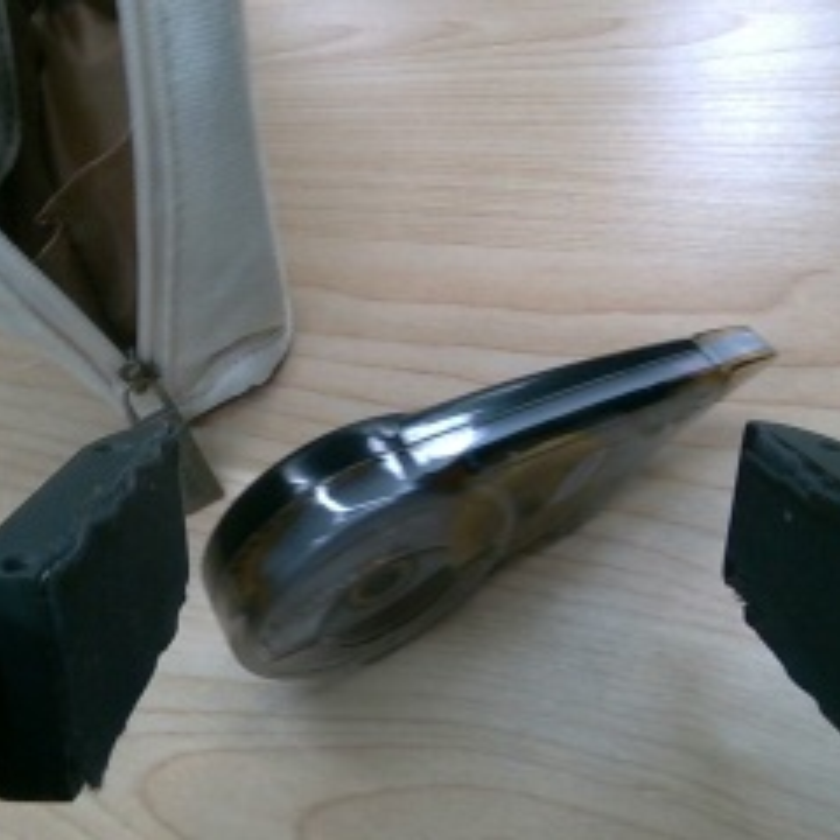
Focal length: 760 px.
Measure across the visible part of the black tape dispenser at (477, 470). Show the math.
True span ≈ 9.3 cm
Edges: (221, 624), (707, 332)
Span in pixels = √((707 - 221)² + (624 - 332)²) = 567 px
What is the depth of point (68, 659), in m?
0.067
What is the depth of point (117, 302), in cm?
14.4
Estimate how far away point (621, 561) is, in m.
0.137
